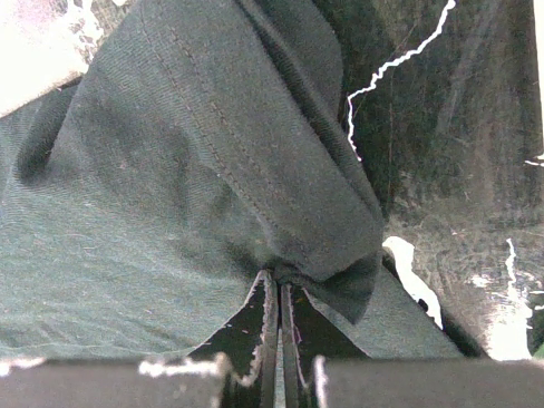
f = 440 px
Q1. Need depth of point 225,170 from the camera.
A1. 11.9 cm

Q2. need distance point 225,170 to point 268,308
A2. 3.9 cm

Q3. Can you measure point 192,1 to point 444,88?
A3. 6.3 cm

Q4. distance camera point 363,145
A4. 12.1 cm

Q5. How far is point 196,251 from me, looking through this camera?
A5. 14.7 cm

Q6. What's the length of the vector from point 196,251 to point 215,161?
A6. 4.1 cm

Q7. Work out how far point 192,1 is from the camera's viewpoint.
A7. 10.0 cm

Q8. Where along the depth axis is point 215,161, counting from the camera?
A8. 11.9 cm

